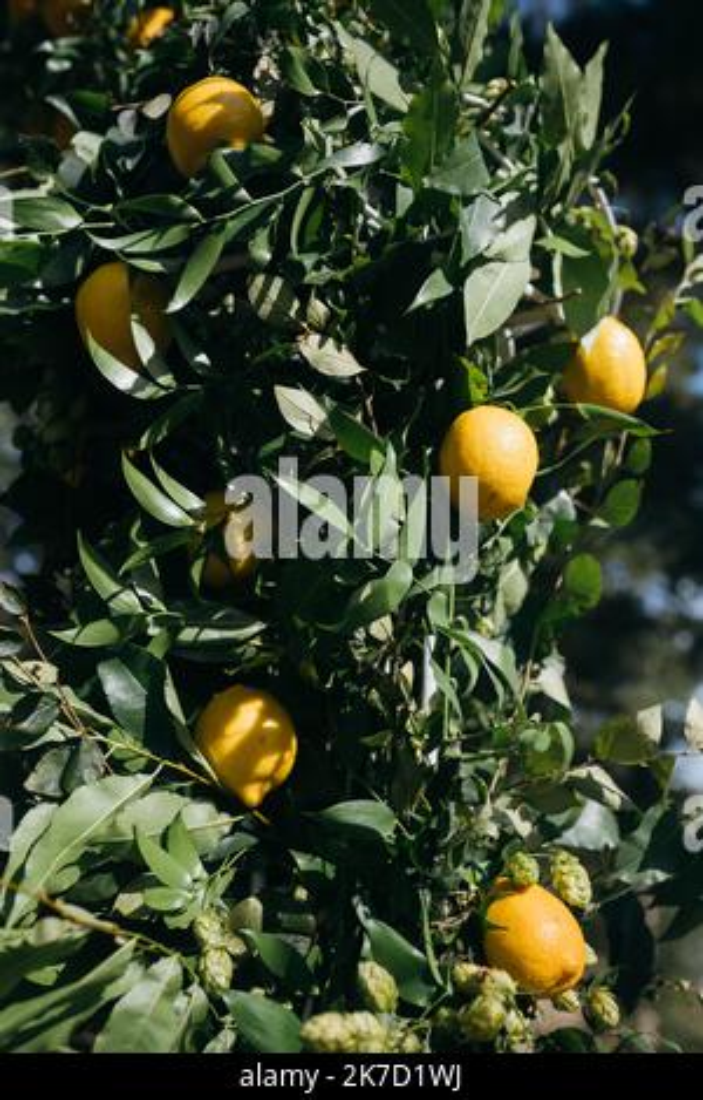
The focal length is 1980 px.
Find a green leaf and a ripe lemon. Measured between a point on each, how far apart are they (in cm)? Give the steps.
Green leaf: pixel (73, 838), depth ~ 130.0 cm
Ripe lemon: pixel (247, 742), depth ~ 137.6 cm
Gap across the image ~ 12.3 cm
Depth gap = 137.6 - 130.0 = 7.6 cm
Straight-line distance = sqrt(gap across the image**2 + depth gap**2) = sqrt(12.3**2 + 7.6**2) = 14.5 cm
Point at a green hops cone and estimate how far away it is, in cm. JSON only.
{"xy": [345, 1033], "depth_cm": 118.3}
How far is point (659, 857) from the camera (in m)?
1.492
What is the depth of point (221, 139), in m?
1.460
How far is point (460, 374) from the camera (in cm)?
142.6
